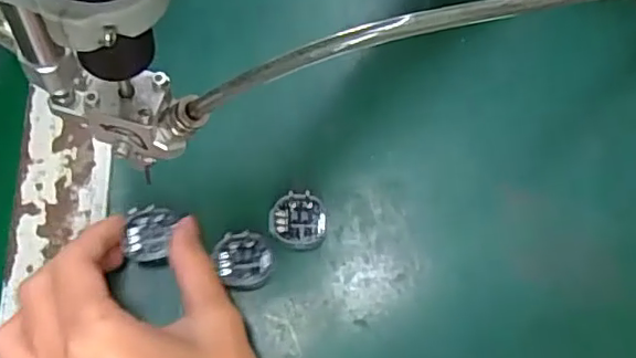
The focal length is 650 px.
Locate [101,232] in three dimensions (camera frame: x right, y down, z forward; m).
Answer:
(-0.099, 0.025, 0.296)

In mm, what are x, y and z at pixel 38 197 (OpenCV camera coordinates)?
(-145, 9, 335)

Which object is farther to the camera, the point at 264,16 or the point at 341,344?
the point at 264,16

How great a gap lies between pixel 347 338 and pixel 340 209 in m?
0.06

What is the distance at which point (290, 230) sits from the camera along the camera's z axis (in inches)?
12.53

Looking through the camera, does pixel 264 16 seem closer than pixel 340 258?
No

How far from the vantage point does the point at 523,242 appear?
326mm

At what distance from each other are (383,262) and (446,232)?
0.118ft

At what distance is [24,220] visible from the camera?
33.1 centimetres

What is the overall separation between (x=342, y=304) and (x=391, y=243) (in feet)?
0.13

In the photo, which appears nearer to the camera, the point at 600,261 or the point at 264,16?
the point at 600,261

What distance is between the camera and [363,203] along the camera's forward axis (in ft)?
1.08

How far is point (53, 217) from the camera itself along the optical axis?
0.33 meters

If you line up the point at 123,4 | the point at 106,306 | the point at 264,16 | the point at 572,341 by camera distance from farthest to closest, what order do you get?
the point at 264,16 → the point at 572,341 → the point at 106,306 → the point at 123,4

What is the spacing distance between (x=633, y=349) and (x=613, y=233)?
2.23 inches

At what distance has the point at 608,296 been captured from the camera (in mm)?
315

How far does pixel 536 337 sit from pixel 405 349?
63 mm

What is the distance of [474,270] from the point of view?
0.32 meters

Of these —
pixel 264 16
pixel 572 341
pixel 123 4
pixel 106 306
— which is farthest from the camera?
pixel 264 16

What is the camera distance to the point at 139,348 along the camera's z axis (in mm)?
245

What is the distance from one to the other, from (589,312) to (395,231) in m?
0.10

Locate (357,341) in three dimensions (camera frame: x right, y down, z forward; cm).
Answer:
(1.9, 7.8, 31.0)

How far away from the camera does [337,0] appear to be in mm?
367
